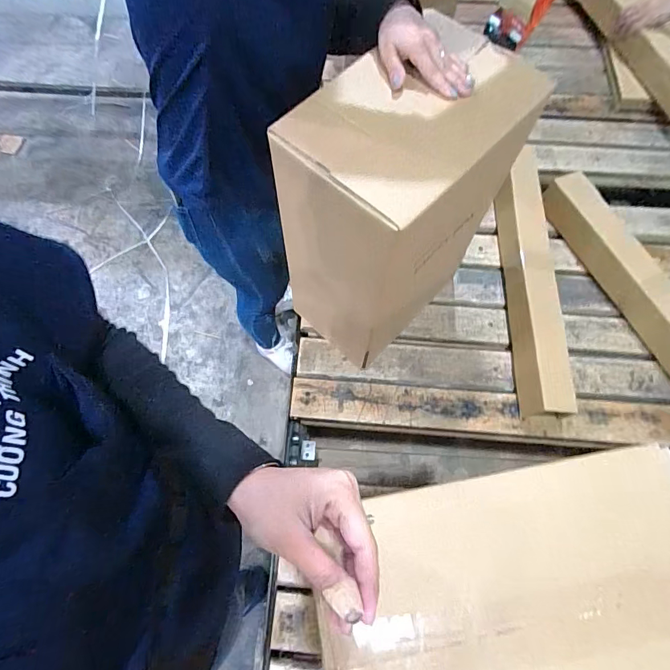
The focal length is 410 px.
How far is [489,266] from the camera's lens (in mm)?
1008

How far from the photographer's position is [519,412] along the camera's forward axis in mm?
851

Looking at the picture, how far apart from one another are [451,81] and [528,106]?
0.333 feet

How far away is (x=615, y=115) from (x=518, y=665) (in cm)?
140.5

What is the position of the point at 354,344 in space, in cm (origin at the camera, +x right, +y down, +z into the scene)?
(4.0, 2.2, 89.7)

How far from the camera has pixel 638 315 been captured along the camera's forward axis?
936 mm

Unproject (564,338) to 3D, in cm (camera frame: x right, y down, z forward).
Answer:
(50.5, 0.9, 93.5)

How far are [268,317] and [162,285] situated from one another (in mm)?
753

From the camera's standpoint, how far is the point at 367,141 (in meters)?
0.518

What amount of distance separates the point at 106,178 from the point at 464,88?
183.4 centimetres

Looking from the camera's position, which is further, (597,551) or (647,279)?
(647,279)

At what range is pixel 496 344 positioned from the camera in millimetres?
929

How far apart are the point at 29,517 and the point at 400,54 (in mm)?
620

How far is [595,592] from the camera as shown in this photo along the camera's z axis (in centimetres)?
31.7

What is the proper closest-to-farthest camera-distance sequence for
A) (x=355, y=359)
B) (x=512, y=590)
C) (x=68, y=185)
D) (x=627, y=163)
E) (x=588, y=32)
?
1. (x=512, y=590)
2. (x=355, y=359)
3. (x=627, y=163)
4. (x=588, y=32)
5. (x=68, y=185)

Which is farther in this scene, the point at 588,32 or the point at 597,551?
the point at 588,32

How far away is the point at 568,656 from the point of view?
300mm

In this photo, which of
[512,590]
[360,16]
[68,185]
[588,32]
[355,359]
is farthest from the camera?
[68,185]

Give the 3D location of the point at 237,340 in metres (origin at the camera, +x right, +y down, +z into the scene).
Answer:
(-0.368, 0.023, 1.550)

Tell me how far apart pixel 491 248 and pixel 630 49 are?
736mm

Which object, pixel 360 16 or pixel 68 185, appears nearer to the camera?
pixel 360 16

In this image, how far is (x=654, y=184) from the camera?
1174 millimetres

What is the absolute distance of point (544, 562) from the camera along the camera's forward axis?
0.327 m
